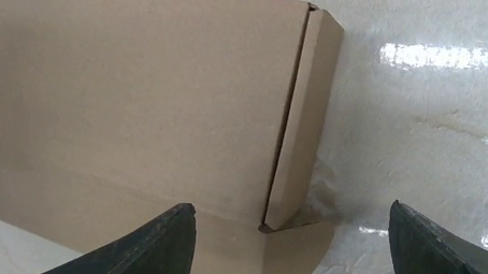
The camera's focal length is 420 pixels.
Prompt: Is the arm lined up on the box located at (122, 96), give or take 3 centimetres? Write 1 for yes and 0 for no.
Response: 0

Prompt: Tell me the along-axis distance from the gripper's tips to the box located at (122, 96). (in cm)
Response: 6 centimetres

